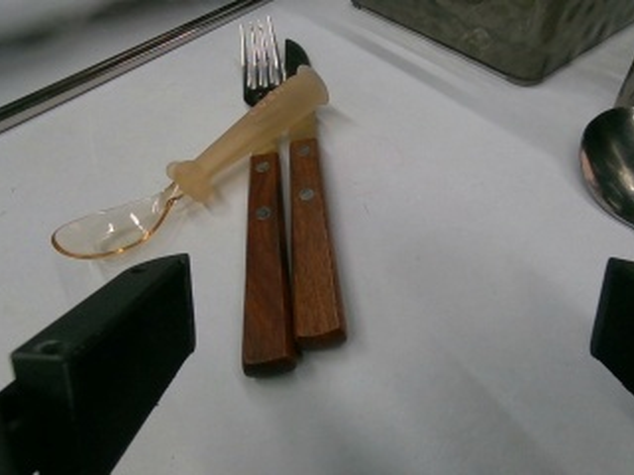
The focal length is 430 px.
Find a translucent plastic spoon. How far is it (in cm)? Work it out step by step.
Pixel: (94, 238)
Endpoints: (69, 256), (326, 87)
Span in pixels = √((326 - 69)² + (256 - 87)²) = 308 px
True span ≈ 12.6 cm
Distance = focal length · true span / span in pixels = 430 · 12.6 / 308 = 17.6 cm
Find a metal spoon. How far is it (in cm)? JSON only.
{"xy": [631, 153], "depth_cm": 16.0}
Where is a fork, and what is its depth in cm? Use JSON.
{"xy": [268, 349], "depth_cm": 12.9}
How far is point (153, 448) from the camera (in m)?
0.12
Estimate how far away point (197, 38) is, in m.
0.28
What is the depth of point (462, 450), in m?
0.12
